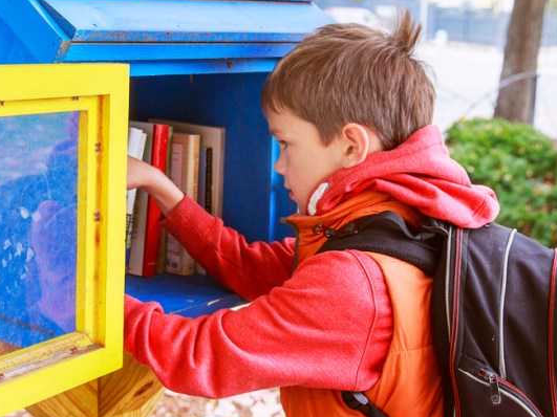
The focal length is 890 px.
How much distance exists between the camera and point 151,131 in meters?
2.02

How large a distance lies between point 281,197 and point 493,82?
618 inches

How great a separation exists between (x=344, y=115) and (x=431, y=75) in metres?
0.26

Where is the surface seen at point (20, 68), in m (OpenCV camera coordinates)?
(-0.35, -0.19, 1.19)

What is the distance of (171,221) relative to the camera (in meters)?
1.90

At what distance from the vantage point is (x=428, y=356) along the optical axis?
147cm

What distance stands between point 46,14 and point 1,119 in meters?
0.23

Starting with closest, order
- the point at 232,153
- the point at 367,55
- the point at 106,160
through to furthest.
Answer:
the point at 106,160
the point at 367,55
the point at 232,153

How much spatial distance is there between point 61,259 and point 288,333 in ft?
1.26

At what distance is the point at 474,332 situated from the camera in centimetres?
142

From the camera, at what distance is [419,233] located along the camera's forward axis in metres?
1.51

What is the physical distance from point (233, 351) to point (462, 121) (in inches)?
226

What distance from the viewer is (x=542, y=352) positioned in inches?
55.7

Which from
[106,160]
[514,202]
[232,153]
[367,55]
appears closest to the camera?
[106,160]

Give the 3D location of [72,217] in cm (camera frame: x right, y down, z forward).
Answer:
(-33, 1, 140)

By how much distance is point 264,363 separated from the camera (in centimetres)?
138

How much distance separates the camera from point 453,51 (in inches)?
986

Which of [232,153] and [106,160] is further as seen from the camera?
[232,153]

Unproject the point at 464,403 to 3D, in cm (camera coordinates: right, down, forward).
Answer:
(28, 30, 144)

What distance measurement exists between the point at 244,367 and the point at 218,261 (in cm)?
56

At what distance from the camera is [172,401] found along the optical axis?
404 cm

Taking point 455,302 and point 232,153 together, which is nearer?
point 455,302

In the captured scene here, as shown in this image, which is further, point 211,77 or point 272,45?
point 211,77
